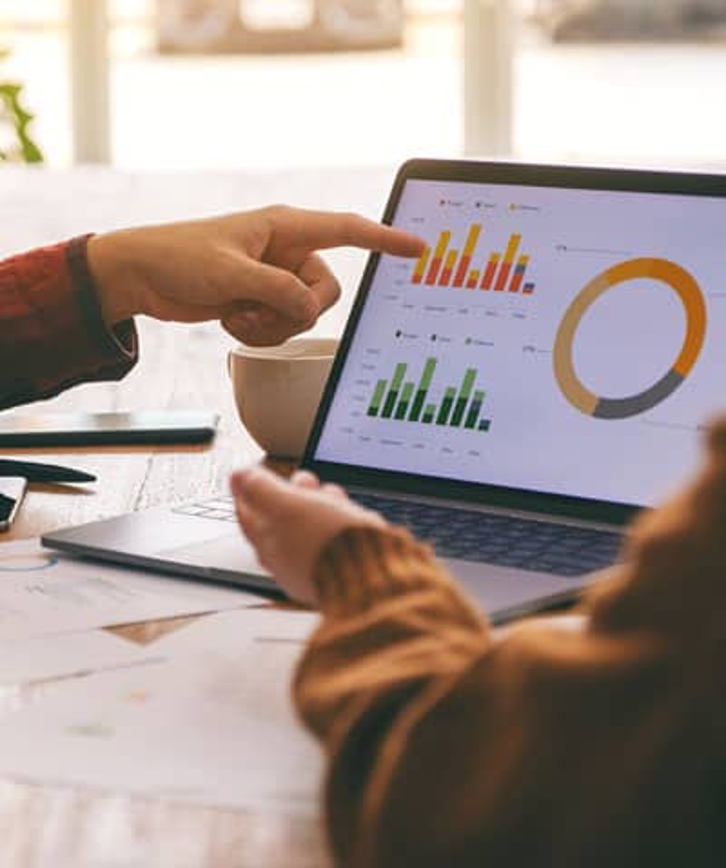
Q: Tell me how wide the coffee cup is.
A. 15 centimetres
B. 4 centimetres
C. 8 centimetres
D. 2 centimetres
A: C.
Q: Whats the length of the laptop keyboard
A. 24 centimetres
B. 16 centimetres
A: A.
